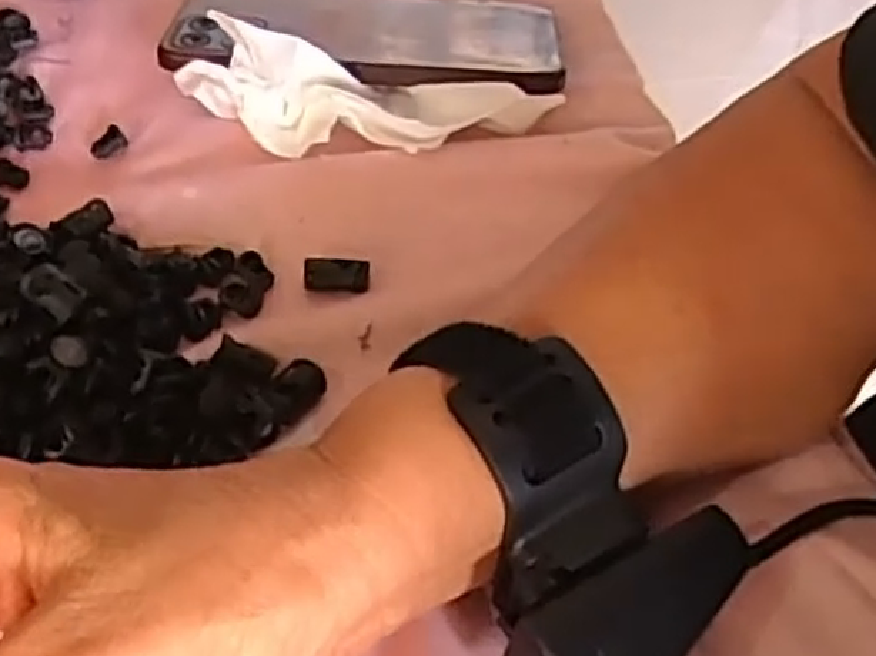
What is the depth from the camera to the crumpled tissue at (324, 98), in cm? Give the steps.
Edge pixels: (210, 17), (562, 101)
True span across the line of sight ≈ 13.5 cm
Span in the image = sqrt((562 - 210)^2 + (101 - 17)^2) = 362 px
Focal length ≈ 1010 px
Distance = focal length * true span / span in the image = 1010 * 13.5 / 362 = 37.7 cm
